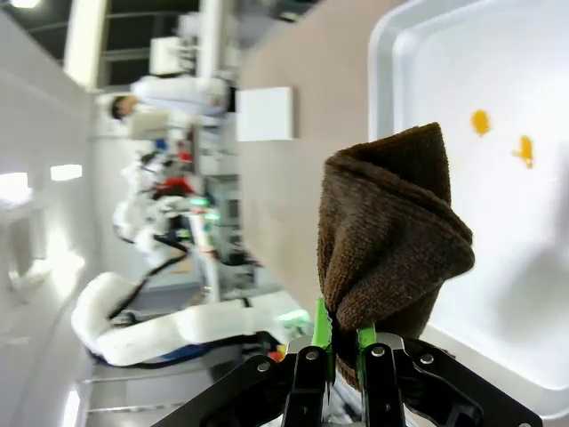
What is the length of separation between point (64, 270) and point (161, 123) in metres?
3.145

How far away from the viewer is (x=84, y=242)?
168.89 inches

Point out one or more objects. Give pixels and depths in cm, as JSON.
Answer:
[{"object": "folded cloth", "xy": [391, 240], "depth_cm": 11.0}, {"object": "tray", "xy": [498, 80], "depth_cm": 20.8}]

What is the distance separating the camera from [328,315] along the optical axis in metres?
0.122

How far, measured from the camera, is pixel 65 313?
3142 millimetres

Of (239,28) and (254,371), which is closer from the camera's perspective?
(254,371)

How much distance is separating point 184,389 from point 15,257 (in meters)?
2.424

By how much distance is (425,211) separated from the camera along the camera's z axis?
0.105 meters

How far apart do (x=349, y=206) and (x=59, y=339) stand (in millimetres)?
3811

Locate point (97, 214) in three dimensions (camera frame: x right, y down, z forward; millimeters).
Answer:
(-3198, -154, 5087)

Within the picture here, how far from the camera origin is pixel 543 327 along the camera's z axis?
0.610ft

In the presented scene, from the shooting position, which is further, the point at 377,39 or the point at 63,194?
the point at 63,194

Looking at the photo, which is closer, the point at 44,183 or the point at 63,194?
the point at 44,183

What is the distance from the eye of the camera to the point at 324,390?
0.282ft

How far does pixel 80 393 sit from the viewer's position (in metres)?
2.940

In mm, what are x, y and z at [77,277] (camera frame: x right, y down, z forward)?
(-2747, 740, 3791)

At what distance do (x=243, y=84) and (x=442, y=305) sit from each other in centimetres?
88.1

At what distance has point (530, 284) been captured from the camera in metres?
0.201
